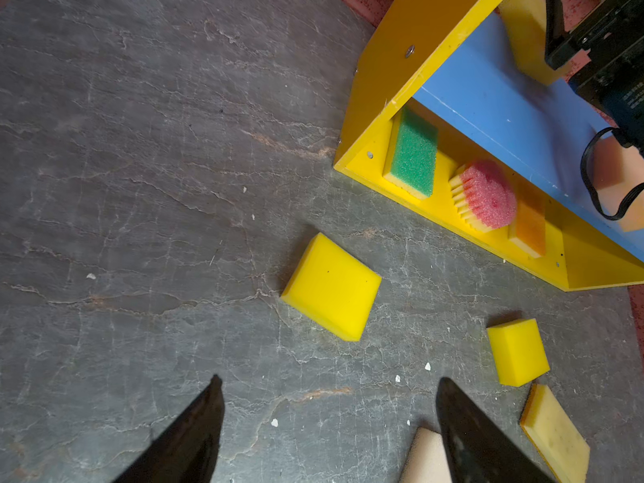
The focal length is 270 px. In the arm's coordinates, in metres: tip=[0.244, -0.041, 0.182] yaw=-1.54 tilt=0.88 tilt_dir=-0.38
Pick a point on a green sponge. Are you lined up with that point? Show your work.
Green sponge: pixel (413, 159)
Spot straight below the gripper: (240, 360)
Error right in the image ≈ 0.198 m
Error up in the image ≈ 0.232 m
Image right, in the arm's axes = (cos(yaw), sin(yaw)) = (cos(-1.54), sin(-1.54)) = (0.031, -1.000)
Image up, in the arm's axes = (-sin(yaw), cos(yaw)) = (1.000, 0.031)
Move = error right × image right + error up × image up = 0.198 × (0.031, -1.000) + 0.232 × (1.000, 0.031) = (0.238, -0.191) m
Goal = tip + move = (0.244, -0.041) + (0.238, -0.191) = (0.482, -0.232) m
Length of the move = √(0.238² + (-0.191)²) = 0.305 m
Lined up (within 0.02 m)? 0.305 ≥ 0.02, so no
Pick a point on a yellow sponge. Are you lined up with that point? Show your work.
Yellow sponge: pixel (331, 286)
Spot straight below the gripper: (240, 360)
Error right in the image ≈ 0.076 m
Error up in the image ≈ 0.064 m
Image right, in the arm's axes = (cos(yaw), sin(yaw)) = (cos(-1.54), sin(-1.54)) = (0.031, -1.000)
Image up, in the arm's axes = (-sin(yaw), cos(yaw)) = (1.000, 0.031)
Move = error right × image right + error up × image up = 0.076 × (0.031, -1.000) + 0.064 × (1.000, 0.031) = (0.066, -0.074) m
Goal = tip + move = (0.244, -0.041) + (0.066, -0.074) = (0.310, -0.115) m
Length of the move = √(0.066² + (-0.074)²) = 0.099 m
Lined up (within 0.02 m)? 0.099 ≥ 0.02, so no
